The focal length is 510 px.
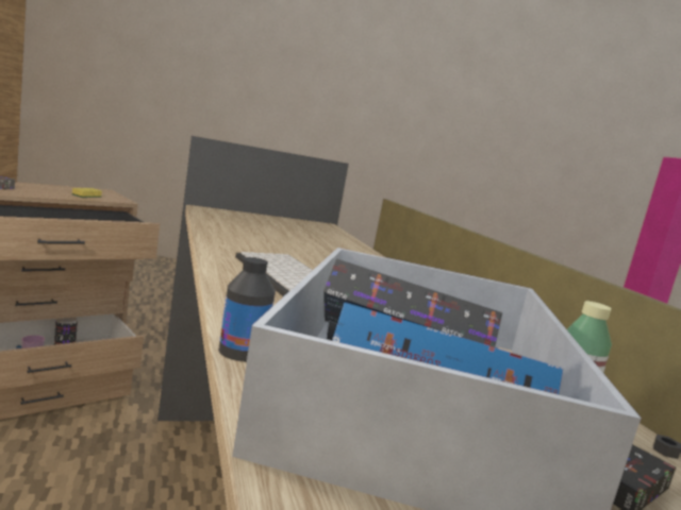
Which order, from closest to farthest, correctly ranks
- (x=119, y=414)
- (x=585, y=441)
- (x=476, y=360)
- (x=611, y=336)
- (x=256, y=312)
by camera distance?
(x=585, y=441) → (x=476, y=360) → (x=256, y=312) → (x=611, y=336) → (x=119, y=414)

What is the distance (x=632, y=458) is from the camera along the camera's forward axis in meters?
0.50

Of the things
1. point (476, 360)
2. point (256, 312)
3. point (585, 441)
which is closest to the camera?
point (585, 441)

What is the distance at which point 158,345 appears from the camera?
2455 millimetres

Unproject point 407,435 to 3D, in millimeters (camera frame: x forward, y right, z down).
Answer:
(404, 53, 144)

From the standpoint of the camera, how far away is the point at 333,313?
21.71 inches

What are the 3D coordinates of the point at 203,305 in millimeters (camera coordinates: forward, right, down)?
(785, -212, 78)

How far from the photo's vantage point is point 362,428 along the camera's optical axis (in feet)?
1.34

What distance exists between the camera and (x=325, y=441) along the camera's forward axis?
0.42 meters

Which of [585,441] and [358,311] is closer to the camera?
[585,441]

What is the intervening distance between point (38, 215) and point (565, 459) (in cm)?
187.8

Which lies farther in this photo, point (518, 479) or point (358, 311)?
point (358, 311)

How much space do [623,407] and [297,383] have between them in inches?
9.91

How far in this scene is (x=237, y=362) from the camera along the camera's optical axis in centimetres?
61.1

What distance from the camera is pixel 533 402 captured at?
0.38 m

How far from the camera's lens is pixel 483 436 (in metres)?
0.39

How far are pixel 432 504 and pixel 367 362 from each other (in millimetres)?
129

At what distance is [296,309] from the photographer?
1.764 ft

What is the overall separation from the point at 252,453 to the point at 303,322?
7.58 inches

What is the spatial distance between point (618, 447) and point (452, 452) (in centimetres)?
12.1

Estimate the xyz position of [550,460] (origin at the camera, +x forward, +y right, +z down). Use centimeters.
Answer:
(38.7, 16.1, 15.7)

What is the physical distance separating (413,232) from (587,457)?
1.30m
